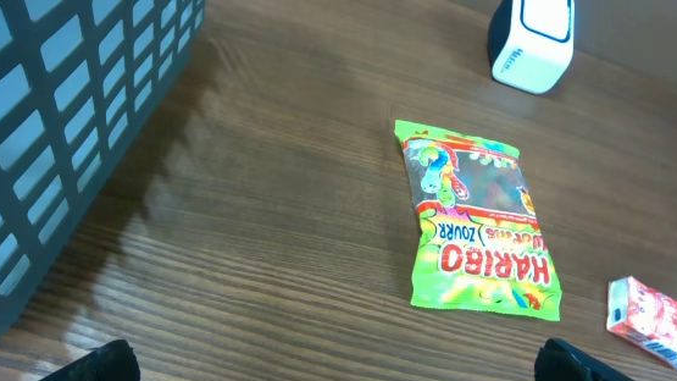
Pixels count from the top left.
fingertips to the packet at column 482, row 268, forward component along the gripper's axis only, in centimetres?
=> approx. 19.7 centimeters
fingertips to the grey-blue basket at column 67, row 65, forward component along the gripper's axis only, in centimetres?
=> approx. 11.3 centimeters
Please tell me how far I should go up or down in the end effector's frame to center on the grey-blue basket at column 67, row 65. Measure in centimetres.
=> 5.8 centimeters up
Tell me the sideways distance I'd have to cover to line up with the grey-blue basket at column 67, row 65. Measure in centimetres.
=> 11.9 centimeters left
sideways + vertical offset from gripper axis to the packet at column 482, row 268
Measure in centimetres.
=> 11.3 centimeters right / 10.1 centimeters down
